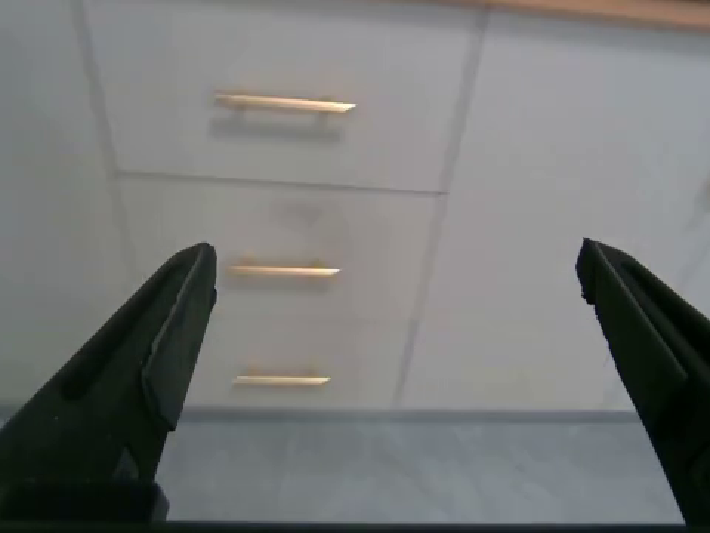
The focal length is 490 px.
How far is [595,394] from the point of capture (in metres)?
0.994

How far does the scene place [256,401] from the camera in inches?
35.75

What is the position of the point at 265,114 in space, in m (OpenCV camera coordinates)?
(-0.105, -0.178, 0.573)

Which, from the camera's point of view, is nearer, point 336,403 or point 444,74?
point 444,74

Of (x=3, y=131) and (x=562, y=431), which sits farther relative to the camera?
(x=562, y=431)

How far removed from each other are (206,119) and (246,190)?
0.332 feet

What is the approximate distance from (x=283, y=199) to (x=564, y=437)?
2.631 ft

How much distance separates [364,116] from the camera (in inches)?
22.99

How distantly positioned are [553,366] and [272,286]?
567mm

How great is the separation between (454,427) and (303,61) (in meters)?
0.787

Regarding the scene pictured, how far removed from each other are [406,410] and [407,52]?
69.0 centimetres

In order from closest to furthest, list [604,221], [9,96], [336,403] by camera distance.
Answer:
[9,96]
[604,221]
[336,403]

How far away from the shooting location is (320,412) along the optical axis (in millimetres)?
1013

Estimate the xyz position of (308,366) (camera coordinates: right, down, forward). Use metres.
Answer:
(-0.081, 0.175, 0.855)

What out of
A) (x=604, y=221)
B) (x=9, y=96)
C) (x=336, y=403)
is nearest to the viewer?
(x=9, y=96)

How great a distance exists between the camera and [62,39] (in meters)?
0.505

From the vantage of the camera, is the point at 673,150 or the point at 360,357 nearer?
the point at 673,150

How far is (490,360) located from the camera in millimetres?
901

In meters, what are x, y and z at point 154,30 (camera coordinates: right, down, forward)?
(-0.208, -0.245, 0.507)

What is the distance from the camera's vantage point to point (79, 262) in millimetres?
683

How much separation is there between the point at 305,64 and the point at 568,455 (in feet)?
2.999

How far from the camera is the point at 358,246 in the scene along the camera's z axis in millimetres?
702

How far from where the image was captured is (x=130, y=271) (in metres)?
0.696
